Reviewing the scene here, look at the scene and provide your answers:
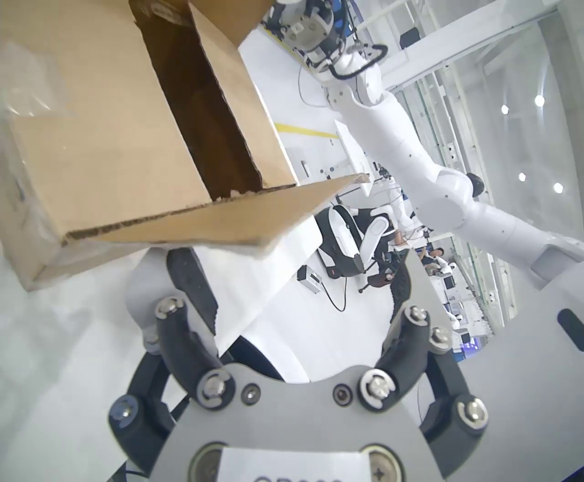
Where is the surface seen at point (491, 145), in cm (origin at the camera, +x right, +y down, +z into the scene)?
(501.4, -245.3, 526.7)

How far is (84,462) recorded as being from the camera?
176mm

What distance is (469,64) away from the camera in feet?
15.556

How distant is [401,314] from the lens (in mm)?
85

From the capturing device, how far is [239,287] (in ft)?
1.351

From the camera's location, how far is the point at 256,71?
2160mm

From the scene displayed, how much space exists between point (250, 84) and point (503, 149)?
753.2cm

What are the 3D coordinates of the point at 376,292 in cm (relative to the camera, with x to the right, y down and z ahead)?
(119.5, 77.3, 324.8)

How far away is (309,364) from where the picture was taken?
151.5cm

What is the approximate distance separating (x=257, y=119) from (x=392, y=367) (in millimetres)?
336

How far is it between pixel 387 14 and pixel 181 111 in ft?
21.060

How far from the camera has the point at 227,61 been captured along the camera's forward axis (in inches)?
11.19

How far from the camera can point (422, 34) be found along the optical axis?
14.528ft

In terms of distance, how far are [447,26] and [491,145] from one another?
3.028m

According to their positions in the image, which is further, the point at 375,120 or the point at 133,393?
the point at 375,120

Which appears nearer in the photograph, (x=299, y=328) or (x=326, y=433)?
(x=326, y=433)

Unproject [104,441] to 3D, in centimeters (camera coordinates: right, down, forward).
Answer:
(-19.3, 20.1, 19.5)

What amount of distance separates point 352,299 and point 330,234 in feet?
3.286

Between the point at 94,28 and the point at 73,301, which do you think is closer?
the point at 94,28

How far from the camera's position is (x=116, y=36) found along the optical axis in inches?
6.11

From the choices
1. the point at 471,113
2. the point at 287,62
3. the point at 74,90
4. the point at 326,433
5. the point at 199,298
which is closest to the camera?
the point at 326,433

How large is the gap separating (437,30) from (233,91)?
6.640 m

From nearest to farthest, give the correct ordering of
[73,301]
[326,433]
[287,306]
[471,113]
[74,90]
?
[326,433], [74,90], [73,301], [287,306], [471,113]
